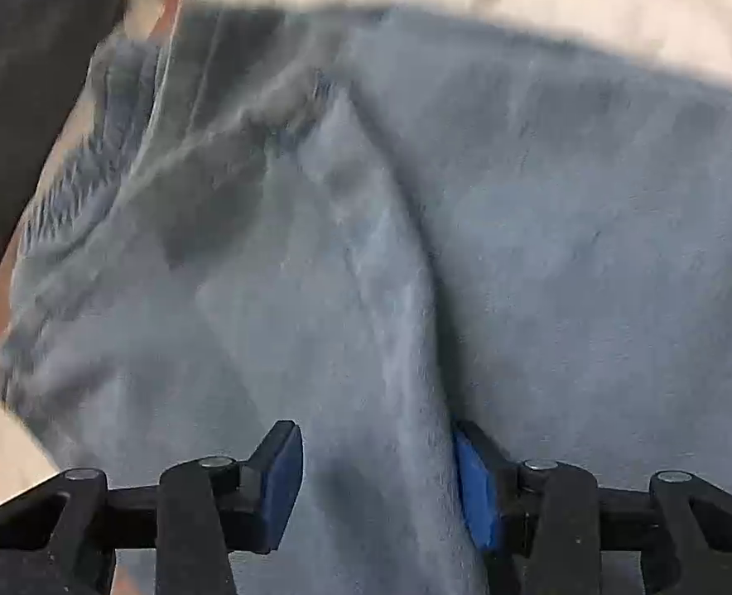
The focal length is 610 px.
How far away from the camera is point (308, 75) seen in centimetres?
20.8

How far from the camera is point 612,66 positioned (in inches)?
6.25

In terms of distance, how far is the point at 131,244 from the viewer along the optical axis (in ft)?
0.747

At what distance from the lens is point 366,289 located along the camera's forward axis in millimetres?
174

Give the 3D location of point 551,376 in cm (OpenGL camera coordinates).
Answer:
(4.9, -2.1, -15.8)

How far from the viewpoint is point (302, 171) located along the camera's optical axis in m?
0.206

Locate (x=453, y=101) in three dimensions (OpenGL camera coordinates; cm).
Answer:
(2.7, 6.1, -18.3)

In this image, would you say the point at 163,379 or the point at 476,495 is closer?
the point at 476,495

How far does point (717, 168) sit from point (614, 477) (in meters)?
0.084

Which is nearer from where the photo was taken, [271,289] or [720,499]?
[720,499]

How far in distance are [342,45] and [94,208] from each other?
0.132m

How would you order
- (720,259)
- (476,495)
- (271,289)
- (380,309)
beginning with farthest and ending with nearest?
1. (271,289)
2. (380,309)
3. (720,259)
4. (476,495)

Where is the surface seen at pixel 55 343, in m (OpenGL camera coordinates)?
(-0.132, -0.019, -0.238)

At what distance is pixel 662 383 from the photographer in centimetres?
14.2

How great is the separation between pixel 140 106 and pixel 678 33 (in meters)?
0.226

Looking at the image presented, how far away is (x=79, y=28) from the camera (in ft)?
1.467

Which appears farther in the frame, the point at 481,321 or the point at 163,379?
the point at 163,379

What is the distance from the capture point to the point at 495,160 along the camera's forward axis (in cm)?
17.6

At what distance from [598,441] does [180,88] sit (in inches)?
7.76

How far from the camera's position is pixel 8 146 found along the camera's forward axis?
45.9 centimetres

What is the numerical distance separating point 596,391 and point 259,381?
3.74 inches

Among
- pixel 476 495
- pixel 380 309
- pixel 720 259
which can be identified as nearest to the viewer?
pixel 476 495

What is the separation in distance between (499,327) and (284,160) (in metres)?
0.096
